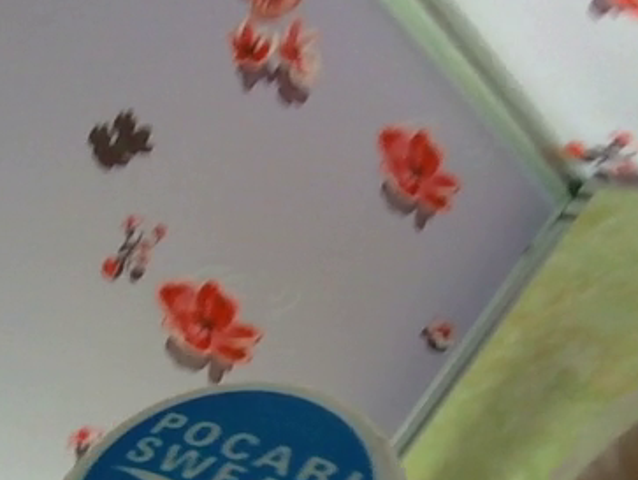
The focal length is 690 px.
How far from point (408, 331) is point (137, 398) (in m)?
0.307

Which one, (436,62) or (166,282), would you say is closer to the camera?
(166,282)

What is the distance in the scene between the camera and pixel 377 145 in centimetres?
72.6

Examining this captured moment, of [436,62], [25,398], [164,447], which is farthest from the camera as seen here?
[436,62]

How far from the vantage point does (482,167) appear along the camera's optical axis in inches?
30.85

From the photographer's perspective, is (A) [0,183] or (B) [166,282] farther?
(B) [166,282]

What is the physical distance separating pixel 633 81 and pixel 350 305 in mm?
338

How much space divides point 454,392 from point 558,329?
0.119m

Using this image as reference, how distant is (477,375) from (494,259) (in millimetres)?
173

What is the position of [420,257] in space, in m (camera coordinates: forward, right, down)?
(0.766, 0.112, 0.021)

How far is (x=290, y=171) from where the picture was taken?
2.263ft

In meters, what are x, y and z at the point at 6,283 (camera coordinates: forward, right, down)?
(0.586, -0.275, 0.038)

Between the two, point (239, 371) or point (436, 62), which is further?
point (436, 62)

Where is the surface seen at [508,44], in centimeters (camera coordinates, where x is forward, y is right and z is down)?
(69.9, 18.6, -19.0)

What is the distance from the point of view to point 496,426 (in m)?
0.625

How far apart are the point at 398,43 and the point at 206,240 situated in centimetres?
28.1

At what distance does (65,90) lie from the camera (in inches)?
23.37

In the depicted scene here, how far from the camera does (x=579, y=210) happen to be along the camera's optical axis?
76.9 centimetres

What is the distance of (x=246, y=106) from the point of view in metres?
0.663

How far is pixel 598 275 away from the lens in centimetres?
66.2

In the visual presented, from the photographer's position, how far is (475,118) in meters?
0.771

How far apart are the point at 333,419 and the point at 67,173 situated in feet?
1.909

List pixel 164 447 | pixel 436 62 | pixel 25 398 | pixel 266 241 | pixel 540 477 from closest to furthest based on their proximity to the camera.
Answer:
pixel 164 447, pixel 540 477, pixel 25 398, pixel 266 241, pixel 436 62
